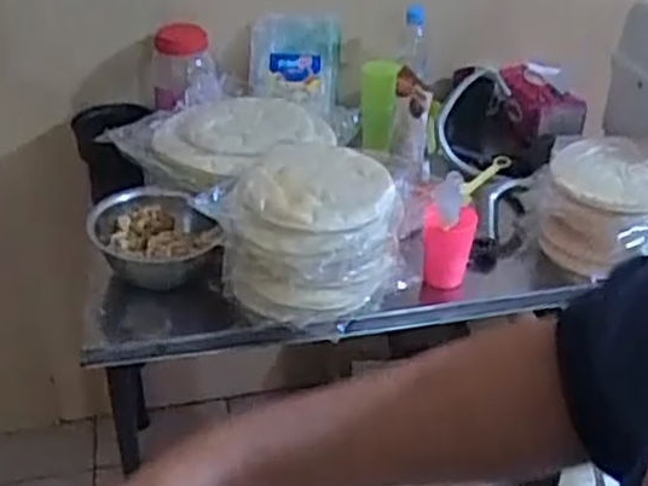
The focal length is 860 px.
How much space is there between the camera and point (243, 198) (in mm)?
1105

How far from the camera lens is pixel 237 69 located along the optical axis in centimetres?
157.4

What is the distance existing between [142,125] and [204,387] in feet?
2.711

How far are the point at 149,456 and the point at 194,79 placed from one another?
949 mm

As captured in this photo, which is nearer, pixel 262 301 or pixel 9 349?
pixel 262 301

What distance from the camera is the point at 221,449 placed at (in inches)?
17.21

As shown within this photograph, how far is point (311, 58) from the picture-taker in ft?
5.188

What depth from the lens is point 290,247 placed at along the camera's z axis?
1.069 metres

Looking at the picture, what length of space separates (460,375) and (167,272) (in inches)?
29.00

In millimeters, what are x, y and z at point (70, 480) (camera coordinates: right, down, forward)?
(-527, 495, 1799)

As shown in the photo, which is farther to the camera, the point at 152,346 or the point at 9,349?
the point at 9,349

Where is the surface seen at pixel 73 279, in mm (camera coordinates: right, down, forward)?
(-484, 71, 1666)

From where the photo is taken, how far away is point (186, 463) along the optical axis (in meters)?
0.430

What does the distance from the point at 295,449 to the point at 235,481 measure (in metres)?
0.035

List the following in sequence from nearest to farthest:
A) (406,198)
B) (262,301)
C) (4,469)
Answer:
(262,301) < (406,198) < (4,469)

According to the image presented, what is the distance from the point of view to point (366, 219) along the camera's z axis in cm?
111.5

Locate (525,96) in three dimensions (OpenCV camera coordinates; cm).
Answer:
(39.6, -28.9, 167.2)

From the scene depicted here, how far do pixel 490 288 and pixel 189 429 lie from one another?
3.079ft

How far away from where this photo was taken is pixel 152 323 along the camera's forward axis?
1.191 meters

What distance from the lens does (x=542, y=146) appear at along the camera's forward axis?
1.554 metres

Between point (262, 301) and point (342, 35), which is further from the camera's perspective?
point (342, 35)

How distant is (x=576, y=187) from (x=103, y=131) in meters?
0.728

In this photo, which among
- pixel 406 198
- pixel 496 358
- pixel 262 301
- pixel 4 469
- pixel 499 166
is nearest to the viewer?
pixel 496 358
